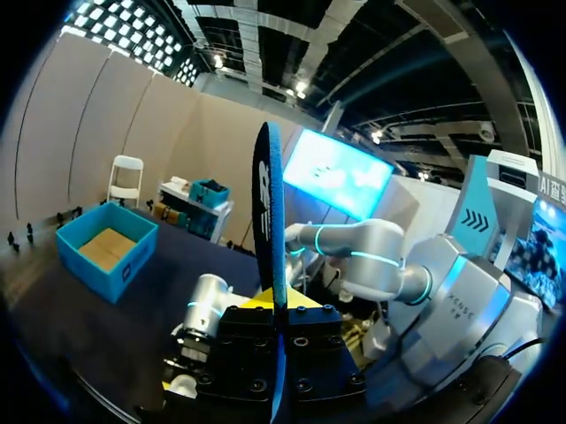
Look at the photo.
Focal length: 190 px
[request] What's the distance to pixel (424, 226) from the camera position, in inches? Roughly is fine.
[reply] 89 inches.
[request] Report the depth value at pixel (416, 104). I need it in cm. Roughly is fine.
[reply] 325 centimetres.
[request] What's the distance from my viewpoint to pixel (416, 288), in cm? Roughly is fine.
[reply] 38 centimetres.
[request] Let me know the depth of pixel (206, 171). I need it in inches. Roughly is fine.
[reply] 91 inches.
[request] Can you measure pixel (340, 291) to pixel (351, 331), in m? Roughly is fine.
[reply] 0.59 metres.
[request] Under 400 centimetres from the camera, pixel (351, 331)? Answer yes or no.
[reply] Yes.
